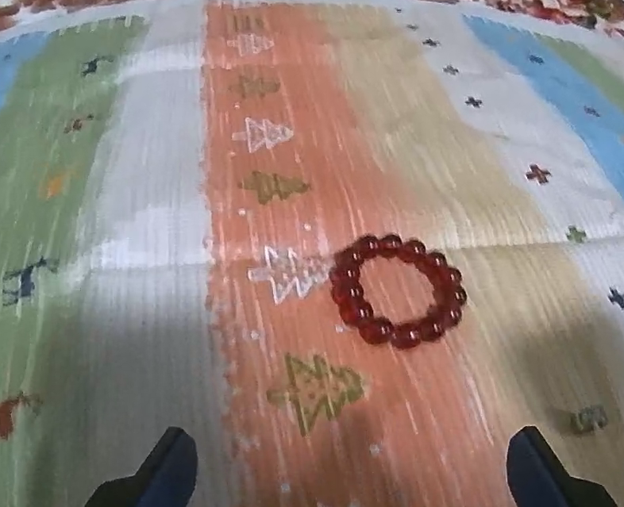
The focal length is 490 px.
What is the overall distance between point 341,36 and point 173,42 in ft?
0.55

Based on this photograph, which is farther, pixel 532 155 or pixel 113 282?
pixel 532 155

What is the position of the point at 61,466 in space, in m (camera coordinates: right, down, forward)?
(-0.105, 0.083, 0.167)

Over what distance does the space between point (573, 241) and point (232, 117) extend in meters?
0.26

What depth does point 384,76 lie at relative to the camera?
41.6 centimetres

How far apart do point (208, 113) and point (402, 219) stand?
16.9 cm

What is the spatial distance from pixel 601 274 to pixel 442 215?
0.359ft

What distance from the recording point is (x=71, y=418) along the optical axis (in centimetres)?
18.3

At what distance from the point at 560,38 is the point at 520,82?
24.4 cm

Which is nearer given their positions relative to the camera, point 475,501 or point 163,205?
point 475,501

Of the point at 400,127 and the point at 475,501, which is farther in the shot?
the point at 400,127

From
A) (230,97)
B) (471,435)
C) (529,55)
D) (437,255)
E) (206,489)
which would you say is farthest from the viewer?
(529,55)

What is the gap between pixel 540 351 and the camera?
8.95 inches

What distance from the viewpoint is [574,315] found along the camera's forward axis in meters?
0.24

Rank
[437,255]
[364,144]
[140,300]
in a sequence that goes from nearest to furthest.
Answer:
[140,300] → [437,255] → [364,144]

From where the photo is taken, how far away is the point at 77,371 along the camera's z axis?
0.20 metres

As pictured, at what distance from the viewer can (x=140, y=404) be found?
0.19 m

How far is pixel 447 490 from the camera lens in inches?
6.90

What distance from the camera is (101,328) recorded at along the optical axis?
21.6 centimetres

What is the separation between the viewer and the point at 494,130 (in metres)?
0.37

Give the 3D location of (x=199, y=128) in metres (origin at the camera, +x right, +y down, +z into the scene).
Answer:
(-0.081, -0.090, 0.336)

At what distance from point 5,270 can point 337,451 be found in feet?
0.67

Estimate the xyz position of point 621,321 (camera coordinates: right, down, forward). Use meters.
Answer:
(0.181, 0.036, 0.244)
